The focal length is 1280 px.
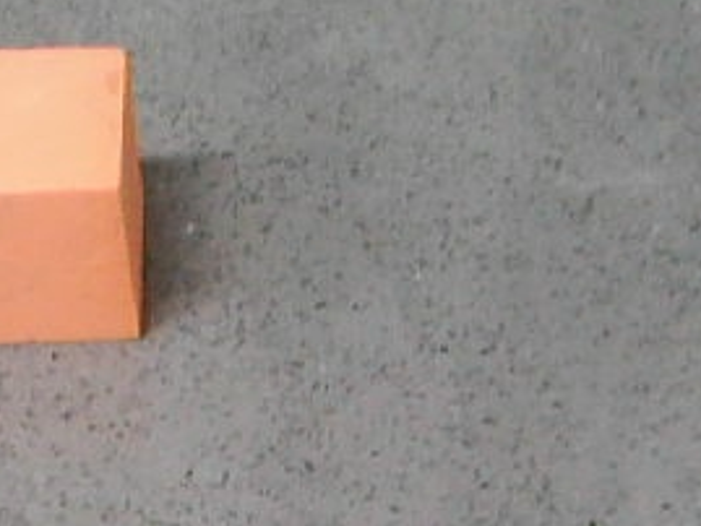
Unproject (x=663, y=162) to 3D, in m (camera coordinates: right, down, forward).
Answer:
(0.096, -0.030, 0.428)

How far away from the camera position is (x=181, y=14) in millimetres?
475

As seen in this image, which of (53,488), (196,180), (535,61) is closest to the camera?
(53,488)

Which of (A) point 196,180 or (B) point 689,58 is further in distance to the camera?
(B) point 689,58

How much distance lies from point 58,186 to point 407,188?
131mm

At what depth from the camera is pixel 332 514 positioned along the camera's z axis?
1.075 feet

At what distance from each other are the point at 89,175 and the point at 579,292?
5.85 inches

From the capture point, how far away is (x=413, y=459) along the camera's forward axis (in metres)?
0.342

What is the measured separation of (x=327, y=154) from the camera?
42.4 centimetres

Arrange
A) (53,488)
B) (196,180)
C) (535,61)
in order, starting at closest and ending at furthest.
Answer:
(53,488) → (196,180) → (535,61)

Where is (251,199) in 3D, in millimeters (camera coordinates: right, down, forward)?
(-31, -20, 408)

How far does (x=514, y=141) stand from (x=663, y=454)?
126 millimetres

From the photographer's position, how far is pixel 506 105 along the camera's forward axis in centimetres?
44.5

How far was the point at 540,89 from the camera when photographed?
0.451 m

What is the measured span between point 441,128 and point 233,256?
8.8cm

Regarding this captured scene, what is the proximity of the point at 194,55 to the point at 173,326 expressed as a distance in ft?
0.419

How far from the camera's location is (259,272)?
0.386m

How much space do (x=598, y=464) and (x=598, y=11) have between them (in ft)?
0.647

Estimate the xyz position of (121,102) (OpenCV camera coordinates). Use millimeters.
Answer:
(-61, -43, 344)

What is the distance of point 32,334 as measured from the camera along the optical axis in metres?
0.358

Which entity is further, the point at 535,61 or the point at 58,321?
the point at 535,61

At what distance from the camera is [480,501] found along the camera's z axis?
0.334 m

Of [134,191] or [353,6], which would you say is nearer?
[134,191]
